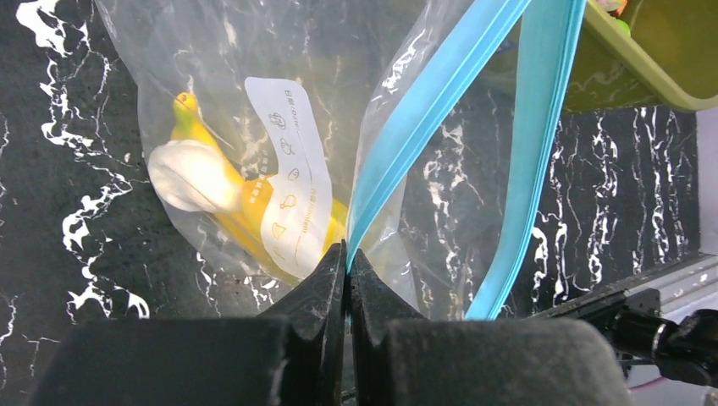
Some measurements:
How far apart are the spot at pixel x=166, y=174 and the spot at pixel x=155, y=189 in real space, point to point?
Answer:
1.6 cm
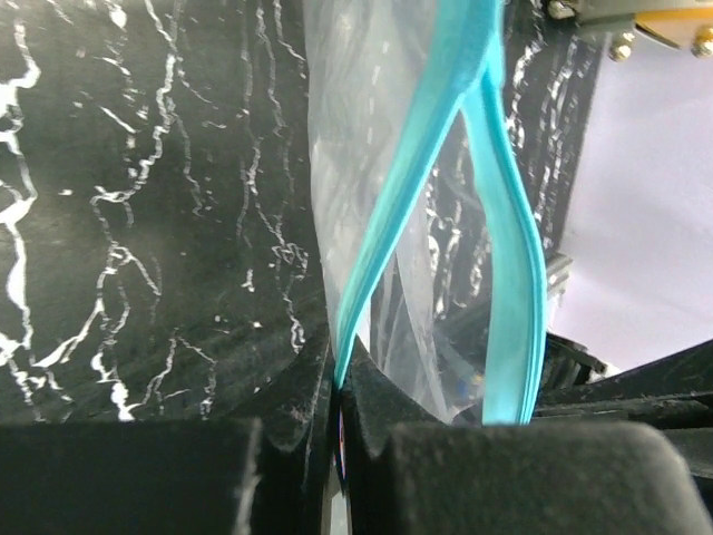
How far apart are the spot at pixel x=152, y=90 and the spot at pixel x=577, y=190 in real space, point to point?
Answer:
67.6 cm
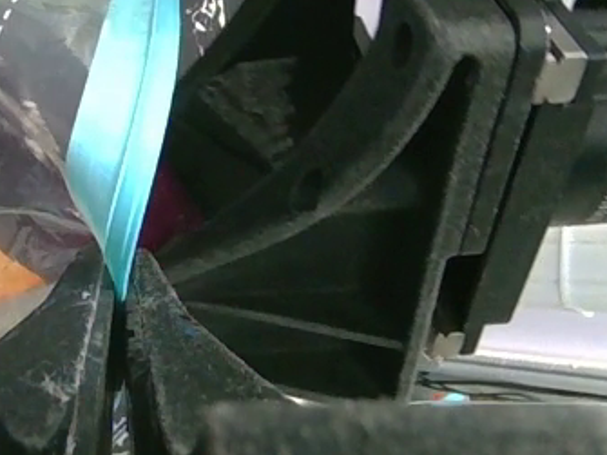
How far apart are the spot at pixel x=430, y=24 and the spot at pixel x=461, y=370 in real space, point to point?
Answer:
83.7 cm
